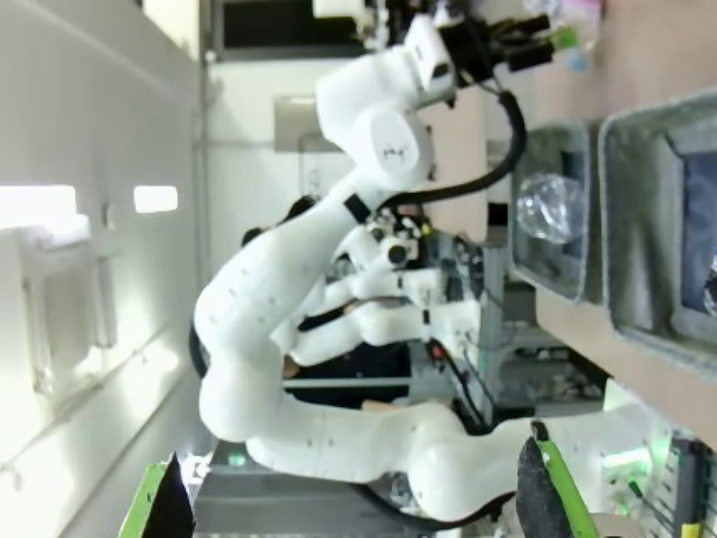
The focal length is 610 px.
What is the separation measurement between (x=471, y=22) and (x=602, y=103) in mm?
210

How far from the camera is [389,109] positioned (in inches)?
29.36

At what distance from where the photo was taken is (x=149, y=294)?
165.35 inches

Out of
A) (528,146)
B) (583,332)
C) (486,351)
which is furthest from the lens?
(486,351)

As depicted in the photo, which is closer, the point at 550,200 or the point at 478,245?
the point at 550,200

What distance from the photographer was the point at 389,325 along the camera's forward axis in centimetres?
197.2

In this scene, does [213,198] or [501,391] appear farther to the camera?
[213,198]

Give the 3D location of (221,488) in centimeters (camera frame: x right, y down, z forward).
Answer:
(-103.0, 167.0, 438.6)

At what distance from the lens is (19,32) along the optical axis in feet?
7.930

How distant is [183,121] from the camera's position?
532.5 cm

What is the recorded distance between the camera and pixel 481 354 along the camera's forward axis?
1.927 metres

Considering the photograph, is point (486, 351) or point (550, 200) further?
point (486, 351)

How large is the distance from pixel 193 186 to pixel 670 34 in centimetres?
535.3

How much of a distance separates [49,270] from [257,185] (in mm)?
3463

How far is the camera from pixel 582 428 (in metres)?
0.910

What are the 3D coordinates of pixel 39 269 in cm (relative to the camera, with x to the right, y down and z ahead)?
(-149.5, -1.4, 261.6)

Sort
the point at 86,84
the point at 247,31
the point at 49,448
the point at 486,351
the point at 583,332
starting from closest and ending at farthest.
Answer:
the point at 583,332, the point at 486,351, the point at 49,448, the point at 86,84, the point at 247,31

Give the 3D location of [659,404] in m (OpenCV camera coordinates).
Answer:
(0.343, 0.148, 0.627)

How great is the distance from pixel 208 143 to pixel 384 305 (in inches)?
175.57

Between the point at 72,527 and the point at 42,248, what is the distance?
1399 millimetres

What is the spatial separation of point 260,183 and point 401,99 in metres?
5.442

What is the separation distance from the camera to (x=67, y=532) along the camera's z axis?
101.47 inches

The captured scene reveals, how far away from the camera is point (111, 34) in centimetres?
358.1
